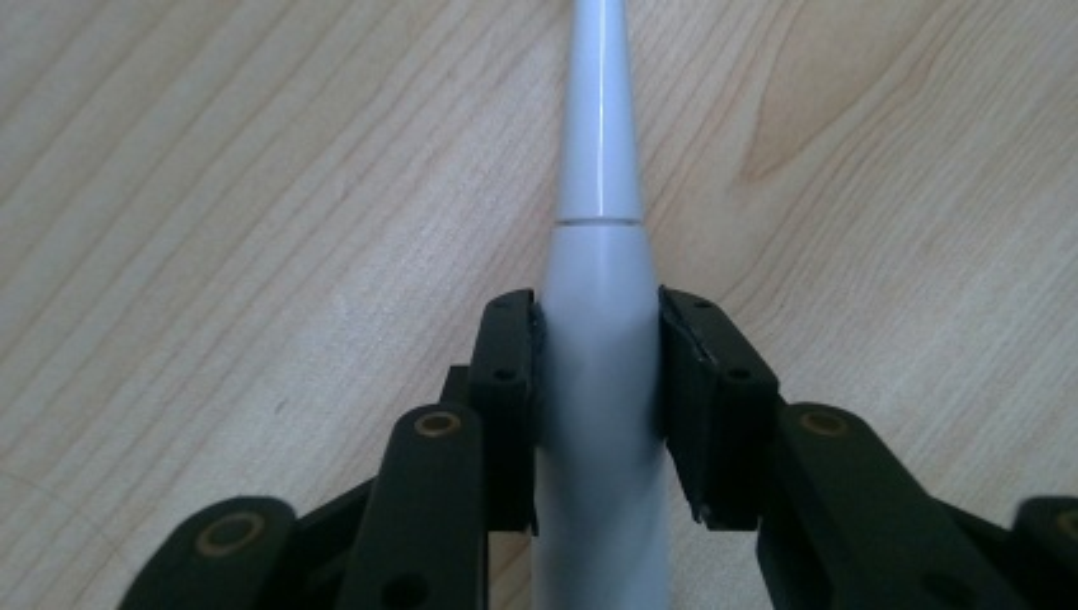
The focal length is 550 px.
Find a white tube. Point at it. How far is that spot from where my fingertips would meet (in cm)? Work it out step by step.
Where the fingertips would meet: pixel (586, 342), depth: about 11.4 cm
White tube: pixel (601, 545), depth: about 8.6 cm
Forward = object depth - fingertip depth = 8.6 - 11.4 = -2.8 cm
Right of the fingertips: about 0.0 cm
Down from the fingertips: about 3.0 cm
Distance = sqrt(forward^2 + right^2 + down^2) = sqrt((-2.8)^2 + 0.0^2 + 3.0^2) = 4.1 cm
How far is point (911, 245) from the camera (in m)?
0.125
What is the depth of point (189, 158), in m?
0.118
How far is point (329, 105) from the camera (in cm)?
11.9
